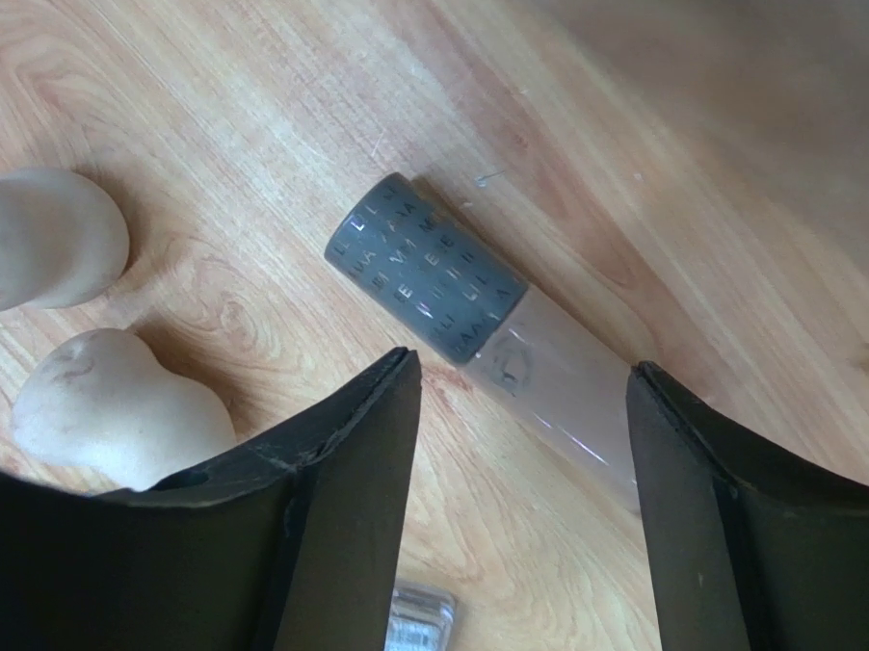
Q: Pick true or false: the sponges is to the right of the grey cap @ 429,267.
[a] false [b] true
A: [a] false
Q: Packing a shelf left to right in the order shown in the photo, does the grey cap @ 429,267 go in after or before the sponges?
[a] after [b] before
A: [a] after
